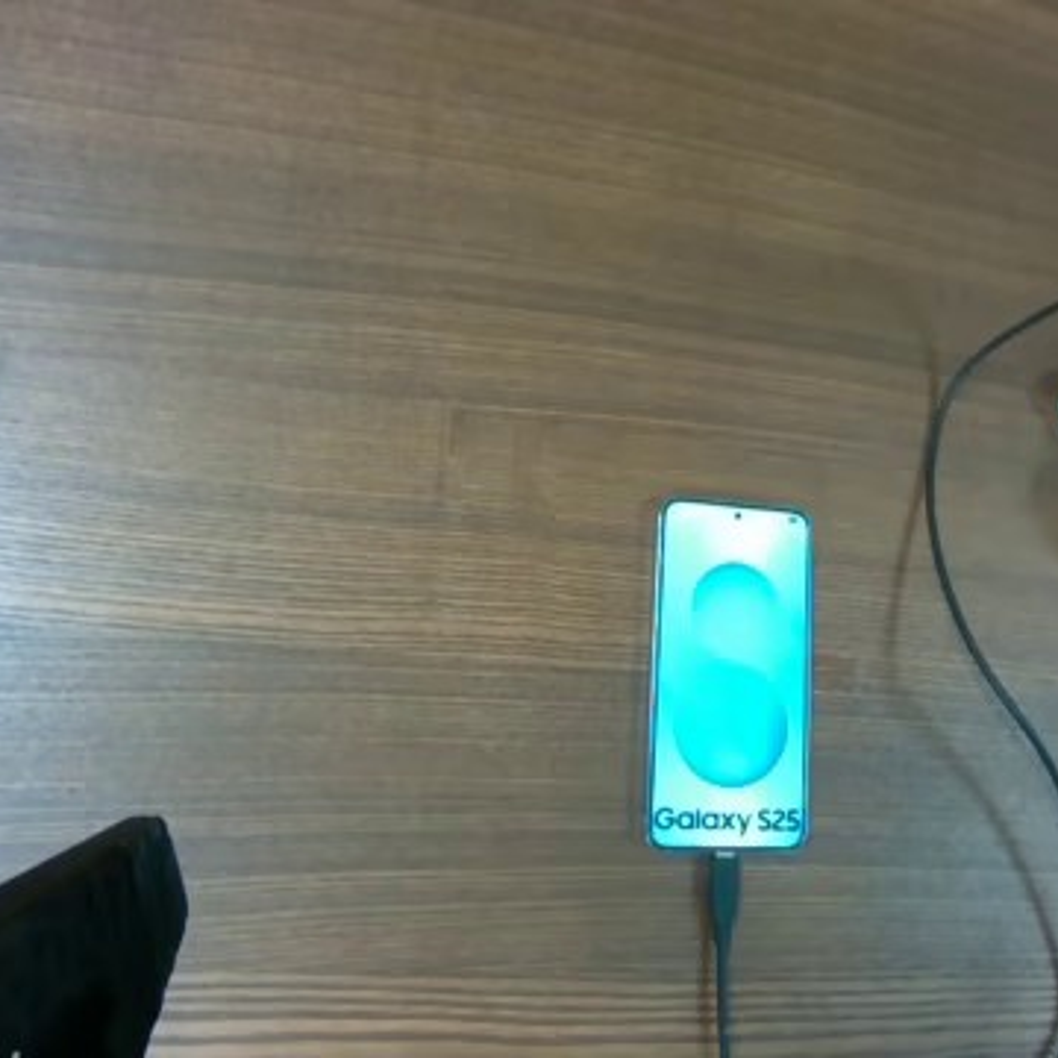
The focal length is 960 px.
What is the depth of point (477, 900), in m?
0.370
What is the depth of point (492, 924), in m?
0.370
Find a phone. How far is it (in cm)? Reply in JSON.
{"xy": [730, 665], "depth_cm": 40.8}
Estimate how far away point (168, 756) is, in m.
0.347
